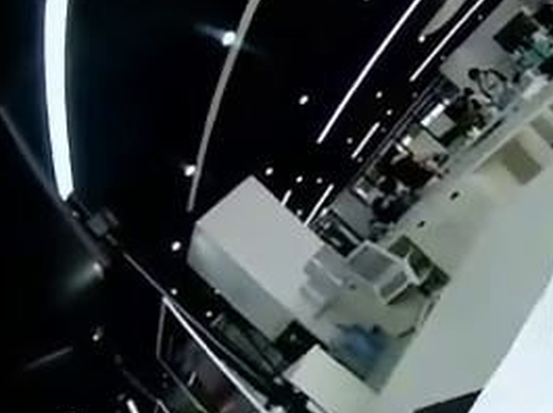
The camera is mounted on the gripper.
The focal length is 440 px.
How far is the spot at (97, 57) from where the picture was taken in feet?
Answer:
9.1 ft
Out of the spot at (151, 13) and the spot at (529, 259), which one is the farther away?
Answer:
The spot at (151, 13)
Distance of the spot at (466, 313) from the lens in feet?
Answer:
2.1 ft
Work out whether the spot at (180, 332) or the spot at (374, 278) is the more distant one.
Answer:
The spot at (374, 278)
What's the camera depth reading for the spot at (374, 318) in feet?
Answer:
12.5 ft
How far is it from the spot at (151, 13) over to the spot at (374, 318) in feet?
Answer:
10.3 ft
